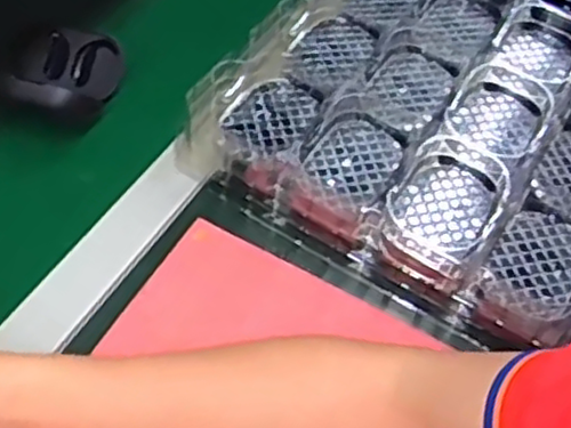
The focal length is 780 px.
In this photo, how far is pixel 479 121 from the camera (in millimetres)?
611

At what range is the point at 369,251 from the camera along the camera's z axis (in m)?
0.54

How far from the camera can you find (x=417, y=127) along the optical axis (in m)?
0.60

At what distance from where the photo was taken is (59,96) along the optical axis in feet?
1.89

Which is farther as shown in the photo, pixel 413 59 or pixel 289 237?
pixel 413 59

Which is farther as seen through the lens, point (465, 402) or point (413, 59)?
point (413, 59)

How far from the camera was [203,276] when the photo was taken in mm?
534

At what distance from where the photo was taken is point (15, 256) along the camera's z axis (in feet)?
2.05

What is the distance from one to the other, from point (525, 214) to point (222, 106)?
0.767 ft

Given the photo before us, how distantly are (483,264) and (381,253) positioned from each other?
6.8cm

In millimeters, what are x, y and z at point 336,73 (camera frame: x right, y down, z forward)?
(42, -115, 632)

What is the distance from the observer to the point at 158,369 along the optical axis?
1.374ft

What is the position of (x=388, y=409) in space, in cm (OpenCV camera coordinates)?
(5.4, 10.1, 41.1)

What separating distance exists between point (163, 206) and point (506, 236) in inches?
10.04

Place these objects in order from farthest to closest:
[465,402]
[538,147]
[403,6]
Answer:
1. [403,6]
2. [538,147]
3. [465,402]

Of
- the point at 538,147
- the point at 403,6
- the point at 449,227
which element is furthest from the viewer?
the point at 403,6

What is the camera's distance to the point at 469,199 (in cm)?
56.3

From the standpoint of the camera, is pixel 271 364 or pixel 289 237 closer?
pixel 271 364

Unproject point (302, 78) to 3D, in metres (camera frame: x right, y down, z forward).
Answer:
(0.013, -0.110, 0.623)

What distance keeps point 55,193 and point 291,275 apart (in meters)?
0.21

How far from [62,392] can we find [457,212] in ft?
0.96

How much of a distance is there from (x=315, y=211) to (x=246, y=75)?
0.431 feet

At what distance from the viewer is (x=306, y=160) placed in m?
0.57
